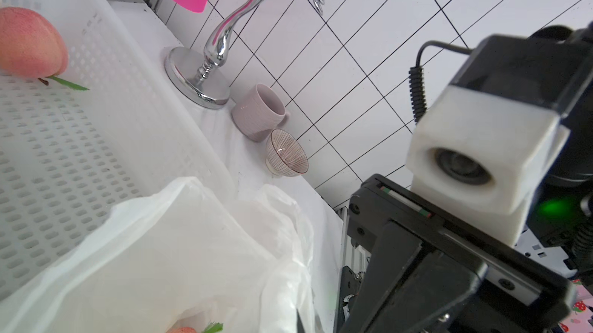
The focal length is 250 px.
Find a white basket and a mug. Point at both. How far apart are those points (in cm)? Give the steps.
White basket: pixel (62, 151), depth ≈ 29.2 cm
Mug: pixel (260, 114), depth ≈ 54.6 cm
Gap in the image plane ≈ 23.7 cm
Depth gap = 54.6 - 29.2 = 25.4 cm
Total distance = sqrt(gap in the image plane^2 + depth gap^2) = sqrt(23.7^2 + 25.4^2) = 34.7 cm
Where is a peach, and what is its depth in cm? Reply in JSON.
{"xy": [24, 42], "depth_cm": 27.2}
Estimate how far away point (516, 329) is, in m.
0.117
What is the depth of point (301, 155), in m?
0.603
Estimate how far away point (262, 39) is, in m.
0.603
